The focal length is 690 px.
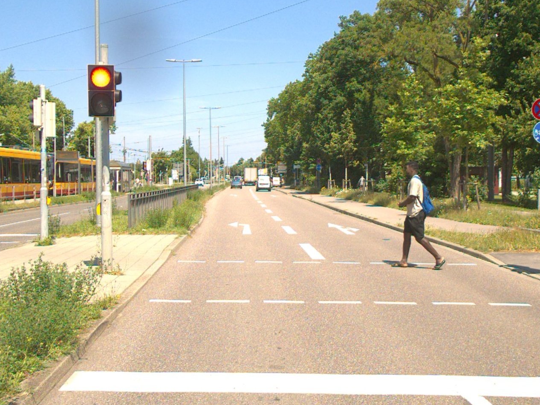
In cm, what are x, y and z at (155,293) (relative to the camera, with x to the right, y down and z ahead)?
(-150, 114, 903)

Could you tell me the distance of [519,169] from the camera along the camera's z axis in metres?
34.8

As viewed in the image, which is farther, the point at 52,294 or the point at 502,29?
the point at 502,29

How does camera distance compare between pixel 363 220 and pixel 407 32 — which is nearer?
pixel 363 220

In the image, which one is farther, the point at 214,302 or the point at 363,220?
the point at 363,220

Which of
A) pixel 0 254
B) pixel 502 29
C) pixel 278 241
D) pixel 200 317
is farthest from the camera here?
pixel 502 29

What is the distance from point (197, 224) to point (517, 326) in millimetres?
14641

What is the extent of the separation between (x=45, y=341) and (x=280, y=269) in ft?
21.1

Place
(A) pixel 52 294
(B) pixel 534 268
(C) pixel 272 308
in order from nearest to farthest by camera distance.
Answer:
1. (A) pixel 52 294
2. (C) pixel 272 308
3. (B) pixel 534 268

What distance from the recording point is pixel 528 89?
1480 inches

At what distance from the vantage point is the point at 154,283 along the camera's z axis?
997 centimetres

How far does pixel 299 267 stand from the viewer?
11.9 meters

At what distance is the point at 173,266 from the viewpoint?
11840 mm

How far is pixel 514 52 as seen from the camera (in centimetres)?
4060

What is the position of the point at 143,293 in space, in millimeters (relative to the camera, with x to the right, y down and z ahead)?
(-1689, 1149, 9195)

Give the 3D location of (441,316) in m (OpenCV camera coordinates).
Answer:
(1.94, 1.23, 7.86)

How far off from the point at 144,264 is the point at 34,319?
635cm

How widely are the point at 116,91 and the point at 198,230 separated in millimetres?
9805

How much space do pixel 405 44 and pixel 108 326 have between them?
34.4 meters

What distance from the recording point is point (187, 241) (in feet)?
53.6

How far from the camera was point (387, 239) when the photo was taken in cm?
1728

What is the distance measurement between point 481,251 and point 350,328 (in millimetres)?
7541

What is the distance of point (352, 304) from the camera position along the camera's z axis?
8.50 meters
